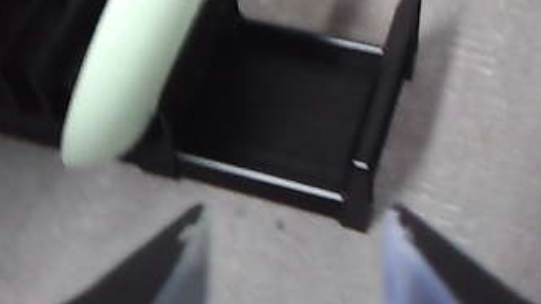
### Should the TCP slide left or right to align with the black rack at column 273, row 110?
left

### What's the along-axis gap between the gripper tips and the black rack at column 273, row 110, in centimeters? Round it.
30

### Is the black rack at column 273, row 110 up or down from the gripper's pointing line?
down

